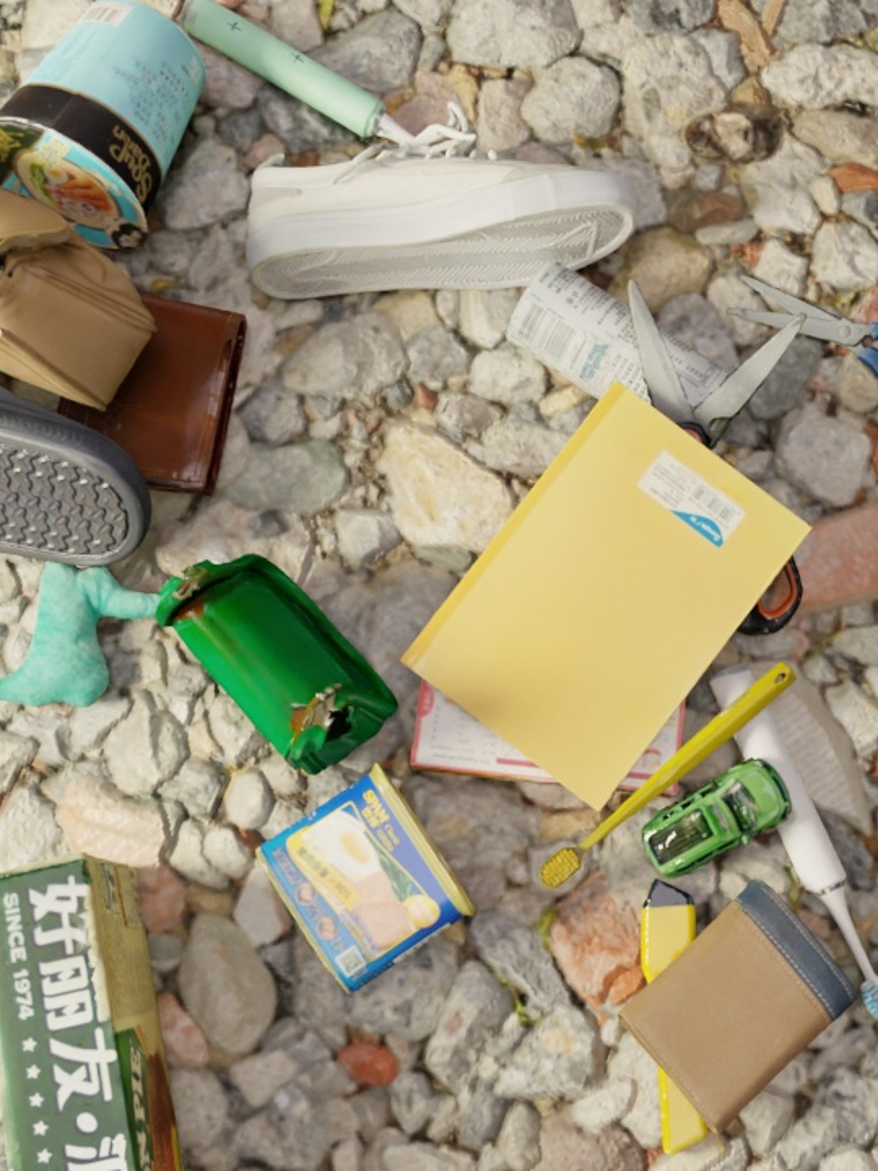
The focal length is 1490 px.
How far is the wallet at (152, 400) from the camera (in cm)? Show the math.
Edge pixels: (191, 303), (153, 489)
Real size across the line of sight ~ 11.4 cm
Size in the image = sqrt((191 - 153)**2 + (489 - 303)**2) = 190 px
Depth = focal length * real size / size in the image = 1490 * 11.4 / 190 = 89.4 cm
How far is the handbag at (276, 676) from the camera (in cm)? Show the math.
Edge pixels: (191, 566), (359, 747)
Real size across the line of sight ~ 13.7 cm
Size in the image = sqrt((359 - 191)**2 + (747 - 566)**2) = 247 px
Depth = focal length * real size / size in the image = 1490 * 13.7 / 247 = 82.6 cm
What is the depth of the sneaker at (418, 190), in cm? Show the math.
Edge pixels: (247, 209), (636, 190)
Real size across the line of sight ~ 24.0 cm
Size in the image = sqrt((636 - 247)**2 + (209 - 190)**2) = 389 px
Depth = focal length * real size / size in the image = 1490 * 24.0 / 389 = 91.9 cm
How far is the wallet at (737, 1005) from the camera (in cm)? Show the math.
Edge pixels: (665, 1073), (811, 934)
Real size across the line of sight ~ 11.3 cm
Size in the image = sqrt((811 - 665)**2 + (1073 - 934)**2) = 202 px
Depth = focal length * real size / size in the image = 1490 * 11.3 / 202 = 83.4 cm
